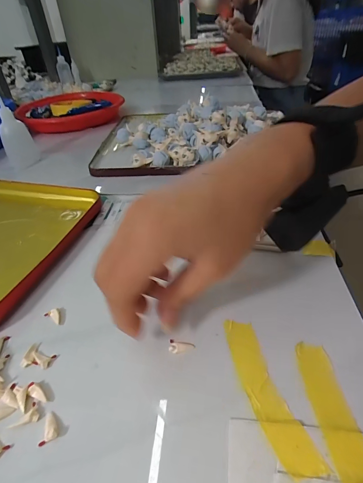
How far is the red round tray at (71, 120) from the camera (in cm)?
60.8
